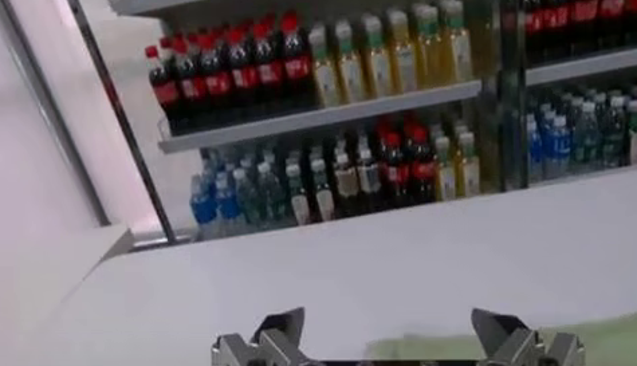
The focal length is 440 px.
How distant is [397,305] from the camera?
12.24 inches

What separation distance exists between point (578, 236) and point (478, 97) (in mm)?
939

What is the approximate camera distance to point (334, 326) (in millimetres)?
307

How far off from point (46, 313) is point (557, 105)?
4.496ft

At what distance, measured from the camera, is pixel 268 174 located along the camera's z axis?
51.60 inches

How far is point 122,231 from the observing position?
0.55m

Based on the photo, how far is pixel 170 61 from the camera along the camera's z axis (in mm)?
1234

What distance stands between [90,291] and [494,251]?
36.7 cm

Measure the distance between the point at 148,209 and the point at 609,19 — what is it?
1952 millimetres

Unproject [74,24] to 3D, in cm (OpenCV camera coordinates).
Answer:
(-95.2, -61.6, 187.4)

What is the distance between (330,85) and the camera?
1.21m

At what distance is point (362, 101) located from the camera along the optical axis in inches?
47.75

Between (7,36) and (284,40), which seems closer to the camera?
(284,40)

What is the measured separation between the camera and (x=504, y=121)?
1115 mm

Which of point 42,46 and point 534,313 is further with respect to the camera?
point 42,46

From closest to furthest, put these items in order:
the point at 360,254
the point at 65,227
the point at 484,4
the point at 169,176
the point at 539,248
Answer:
the point at 539,248
the point at 360,254
the point at 484,4
the point at 169,176
the point at 65,227

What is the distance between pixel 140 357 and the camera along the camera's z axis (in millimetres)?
324

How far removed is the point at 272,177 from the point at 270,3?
55.5 centimetres

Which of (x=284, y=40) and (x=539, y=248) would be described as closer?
(x=539, y=248)

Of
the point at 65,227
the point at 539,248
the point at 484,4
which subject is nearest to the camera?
the point at 539,248

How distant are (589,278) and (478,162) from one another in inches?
39.71

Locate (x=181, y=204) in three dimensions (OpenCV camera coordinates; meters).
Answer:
(-0.496, 0.082, 1.671)

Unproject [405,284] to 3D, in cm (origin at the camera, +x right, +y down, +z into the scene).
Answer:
(6.7, 7.8, 33.0)
